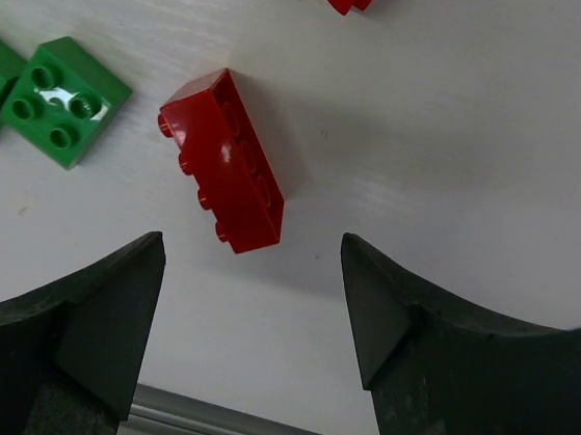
distance, fingertips to the long red brick @ (223,174):
2.7 cm
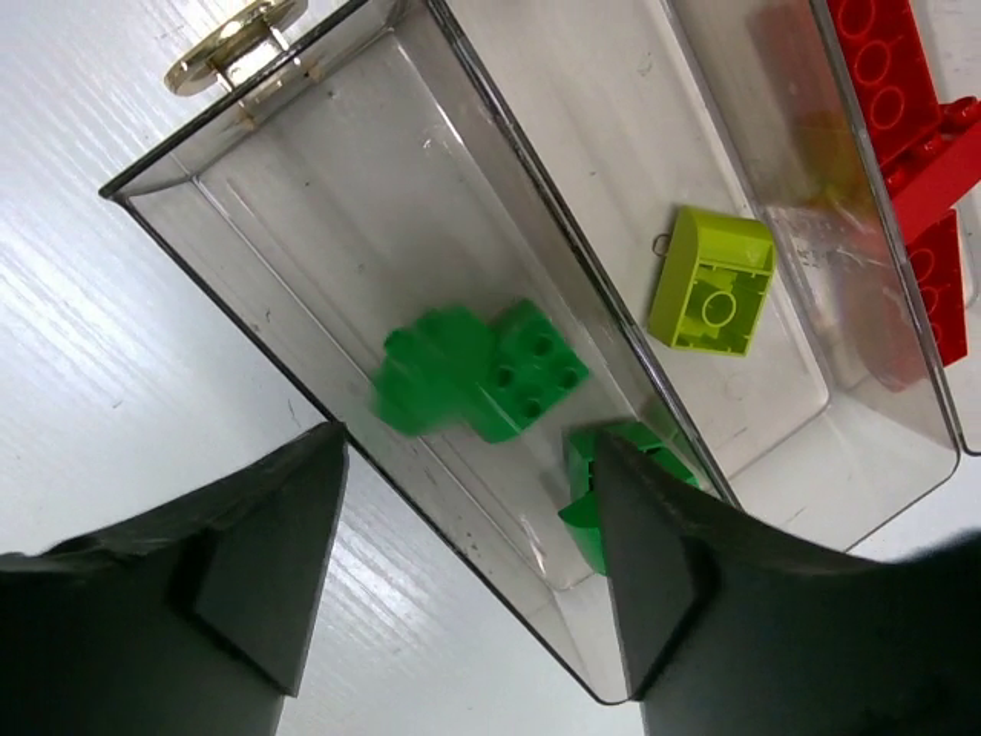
distance, fingertips to the brass-coloured fitting @ (232,37):
10.6 cm
